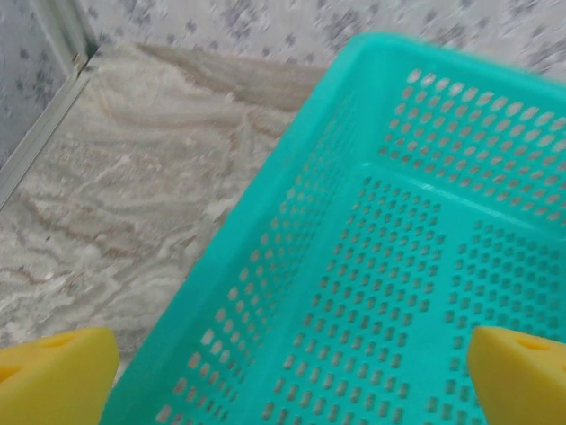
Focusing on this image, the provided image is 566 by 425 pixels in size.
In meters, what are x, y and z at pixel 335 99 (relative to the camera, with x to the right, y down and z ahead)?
(0.033, -0.070, 0.219)

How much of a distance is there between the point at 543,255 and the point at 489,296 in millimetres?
65

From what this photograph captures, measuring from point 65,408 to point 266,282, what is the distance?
0.129 metres

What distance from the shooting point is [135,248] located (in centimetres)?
26.1

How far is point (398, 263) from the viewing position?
26.5cm

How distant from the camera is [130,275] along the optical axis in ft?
0.819

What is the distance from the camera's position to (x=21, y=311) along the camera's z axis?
0.231m

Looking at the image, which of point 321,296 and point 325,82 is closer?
point 325,82

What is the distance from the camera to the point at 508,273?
265 mm

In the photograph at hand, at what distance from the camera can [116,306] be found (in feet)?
0.776

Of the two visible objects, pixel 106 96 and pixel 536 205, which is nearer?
pixel 536 205

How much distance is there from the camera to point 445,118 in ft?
0.876

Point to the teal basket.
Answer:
(292, 204)

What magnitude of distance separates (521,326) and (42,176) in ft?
1.271

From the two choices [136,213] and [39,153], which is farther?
[39,153]

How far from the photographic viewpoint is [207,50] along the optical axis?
411mm

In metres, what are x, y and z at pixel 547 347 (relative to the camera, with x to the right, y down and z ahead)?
(0.058, 0.030, 0.076)

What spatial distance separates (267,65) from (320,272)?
10.27 inches
